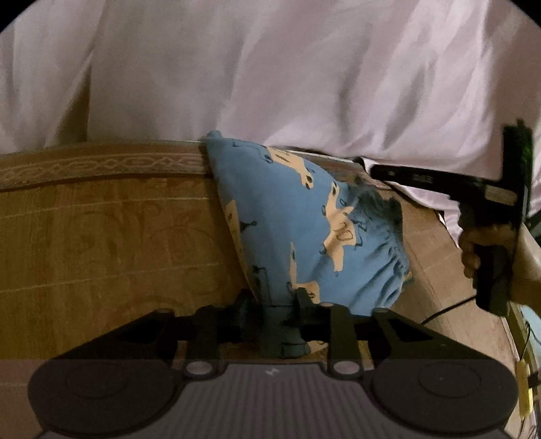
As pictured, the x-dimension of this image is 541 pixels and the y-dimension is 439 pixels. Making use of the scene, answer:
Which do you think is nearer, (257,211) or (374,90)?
(257,211)

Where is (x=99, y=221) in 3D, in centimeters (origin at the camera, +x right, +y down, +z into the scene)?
(-14.0, -0.9, 17.2)

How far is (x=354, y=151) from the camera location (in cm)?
37.9

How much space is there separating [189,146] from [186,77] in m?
0.08

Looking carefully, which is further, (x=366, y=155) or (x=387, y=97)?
(x=366, y=155)

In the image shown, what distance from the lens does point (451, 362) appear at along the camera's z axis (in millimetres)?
51

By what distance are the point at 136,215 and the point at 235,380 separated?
17.9 cm

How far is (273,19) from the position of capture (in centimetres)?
17.6

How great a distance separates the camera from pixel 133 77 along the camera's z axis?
0.589 ft

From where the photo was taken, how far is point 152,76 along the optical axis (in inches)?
7.41

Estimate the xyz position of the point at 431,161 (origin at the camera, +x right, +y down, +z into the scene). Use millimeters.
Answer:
(278, -125, 369)

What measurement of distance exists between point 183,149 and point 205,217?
0.306ft

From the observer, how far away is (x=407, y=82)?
27.2 cm

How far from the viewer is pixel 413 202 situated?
463mm

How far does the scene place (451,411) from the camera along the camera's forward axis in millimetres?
34

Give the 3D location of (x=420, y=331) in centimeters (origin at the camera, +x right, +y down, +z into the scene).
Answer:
(5.2, 3.5, 7.4)

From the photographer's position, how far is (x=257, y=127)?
302mm

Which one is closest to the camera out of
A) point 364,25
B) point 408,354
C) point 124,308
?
point 408,354

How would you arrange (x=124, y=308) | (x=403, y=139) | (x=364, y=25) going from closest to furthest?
(x=124, y=308) → (x=364, y=25) → (x=403, y=139)

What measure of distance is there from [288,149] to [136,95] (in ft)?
0.74

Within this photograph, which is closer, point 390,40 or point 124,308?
point 124,308

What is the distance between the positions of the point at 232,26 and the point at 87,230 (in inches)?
8.47

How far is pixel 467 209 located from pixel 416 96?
0.19 metres
